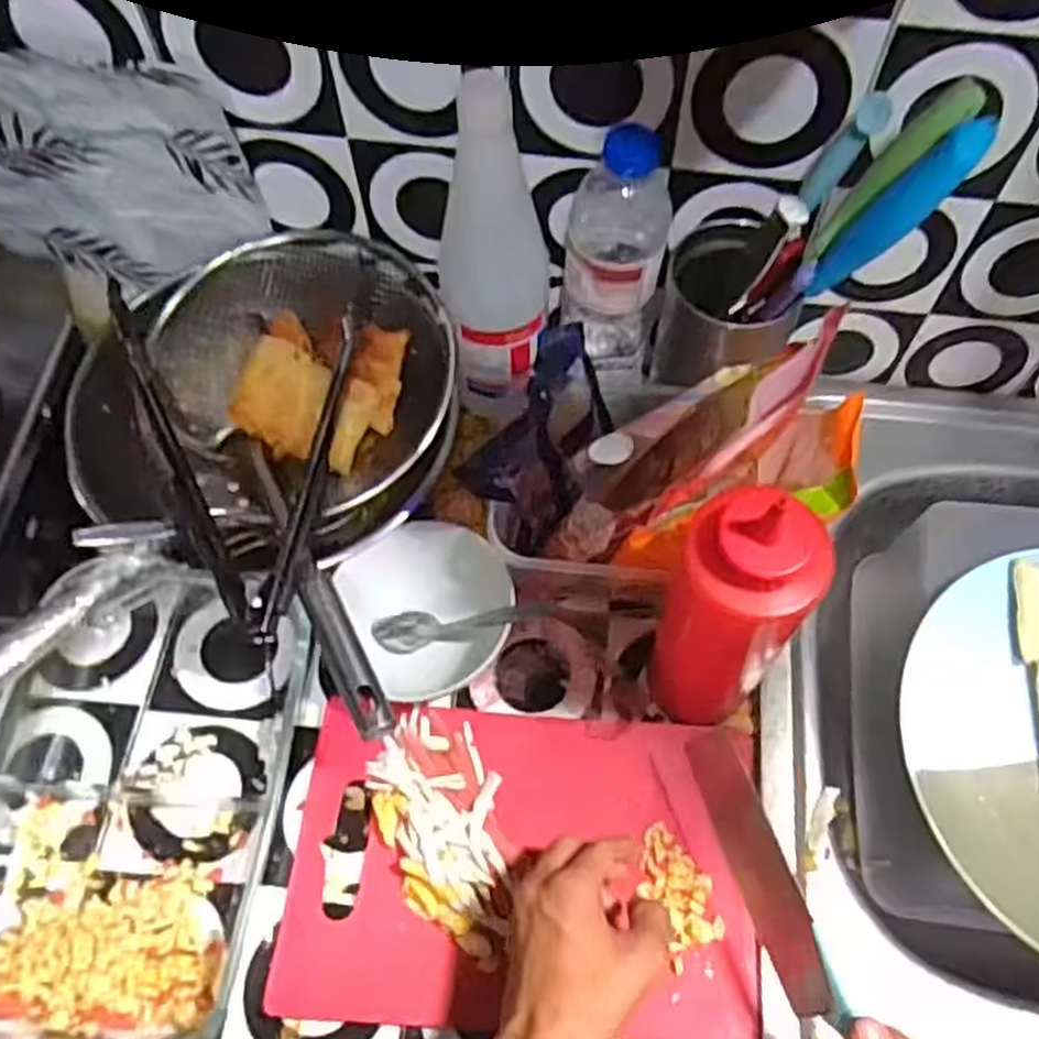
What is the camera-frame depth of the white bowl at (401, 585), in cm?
56.6
